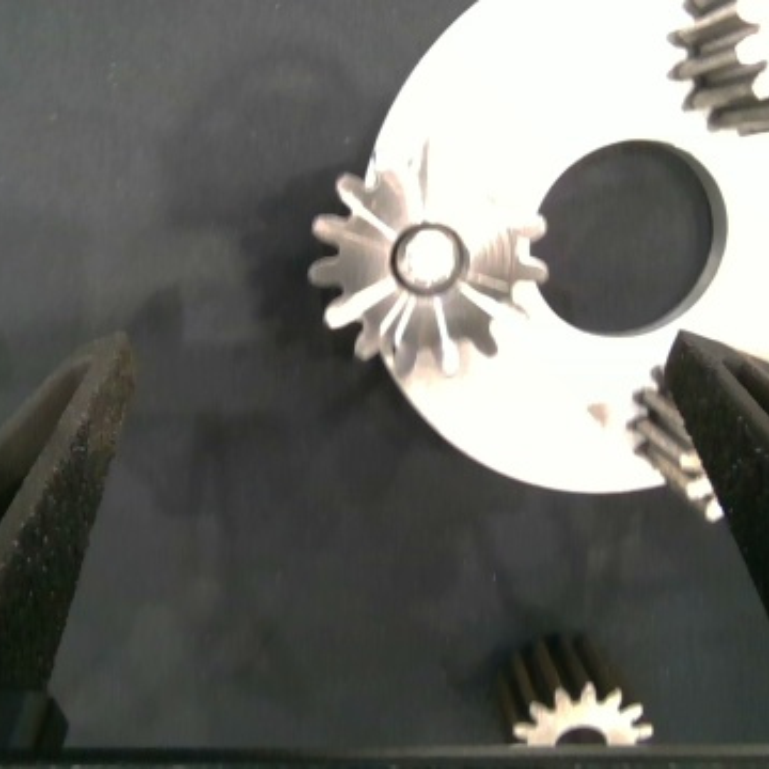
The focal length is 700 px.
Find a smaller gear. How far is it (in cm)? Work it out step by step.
Location: (552, 718)
Edges: (500, 692), (622, 692)
Span in the image = 622 - 500 = 122 px
Actual span ≈ 3.5 cm
Distance from the camera = focal length × actual span / span in the image = 700 × 3.5 / 122 = 20.1 cm
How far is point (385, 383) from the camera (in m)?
0.194
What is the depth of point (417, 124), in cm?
16.7
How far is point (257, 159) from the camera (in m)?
0.177
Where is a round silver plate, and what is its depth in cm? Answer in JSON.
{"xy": [543, 86], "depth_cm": 16.5}
